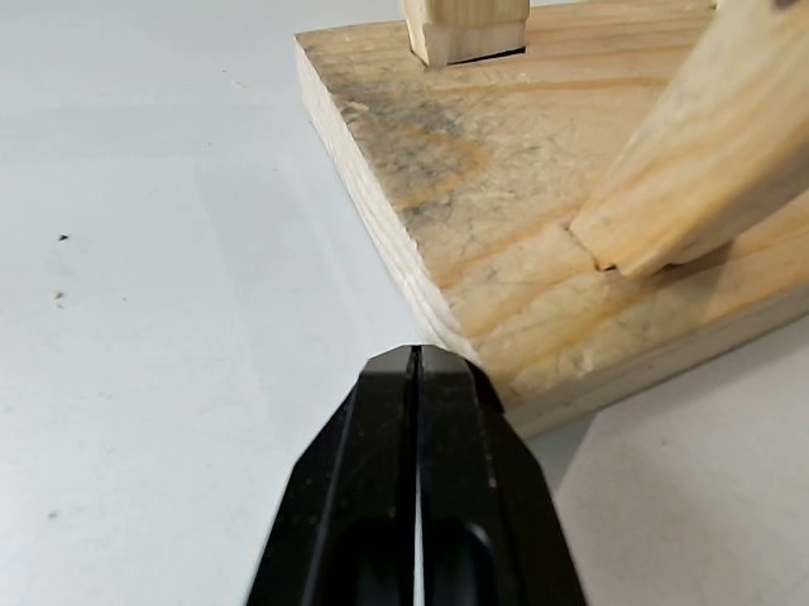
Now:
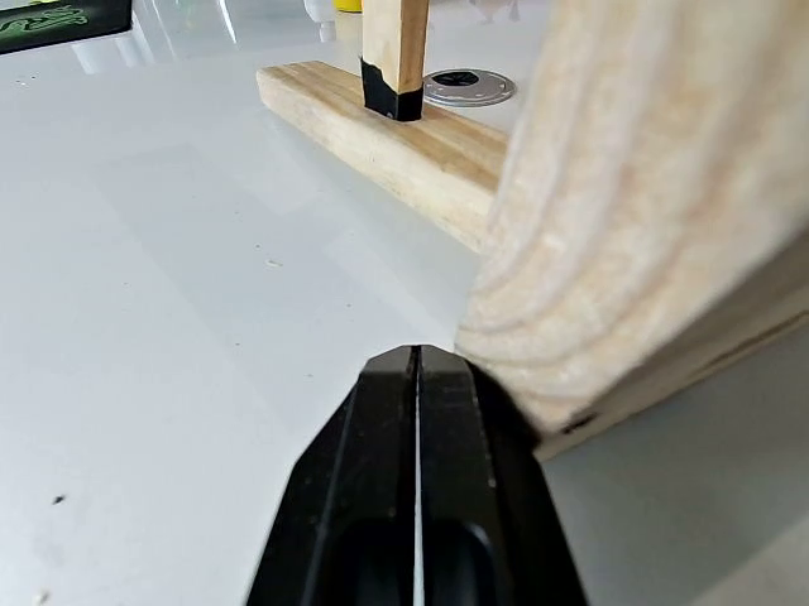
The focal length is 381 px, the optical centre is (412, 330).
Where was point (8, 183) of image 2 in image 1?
out of view
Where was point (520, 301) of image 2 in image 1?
moved
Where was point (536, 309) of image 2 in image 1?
moved
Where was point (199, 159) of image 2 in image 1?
out of view
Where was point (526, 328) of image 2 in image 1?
moved
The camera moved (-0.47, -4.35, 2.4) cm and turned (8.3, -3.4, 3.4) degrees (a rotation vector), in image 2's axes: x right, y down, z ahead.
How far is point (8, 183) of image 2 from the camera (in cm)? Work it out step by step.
In image 1: out of view, so can't triangulate
Estimated depth ≈ 18.2 cm
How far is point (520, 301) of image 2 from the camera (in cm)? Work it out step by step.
In image 1: it moved, so can't triangulate
Estimated depth ≈ 7.0 cm
